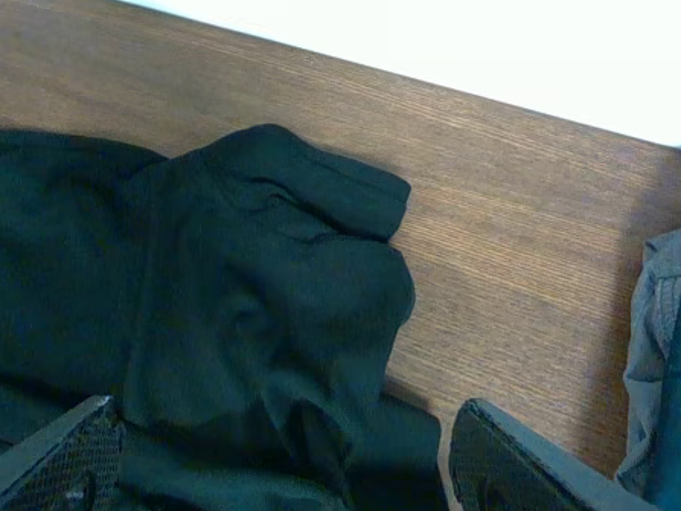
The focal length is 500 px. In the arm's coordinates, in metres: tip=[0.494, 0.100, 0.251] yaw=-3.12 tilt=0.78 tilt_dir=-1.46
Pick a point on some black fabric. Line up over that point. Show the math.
Black fabric: pixel (43, 270)
Going straight down, the gripper lands at: (319, 421)
Offset right in the picture: about -0.218 m
Offset up in the picture: about 0.111 m
Picture right, in the arm's axes = (cos(yaw), sin(yaw)) = (cos(-3.12), sin(-3.12)) = (-1.000, -0.022)
Picture up, in the arm's axes = (-sin(yaw), cos(yaw)) = (0.022, -1.000)
Move = offset right * picture right + offset up * picture up = -0.218 * (-1.000, -0.022) + 0.111 * (0.022, -1.000) = (0.220, -0.106) m
Target = tip + move = (0.494, 0.100) + (0.220, -0.106) = (0.714, -0.006) m
Length of the move = sqrt(0.220^2 + (-0.106)^2) = 0.244 m
Lined up to begin with (within 0.02 m)? 0.244 >= 0.02, so no
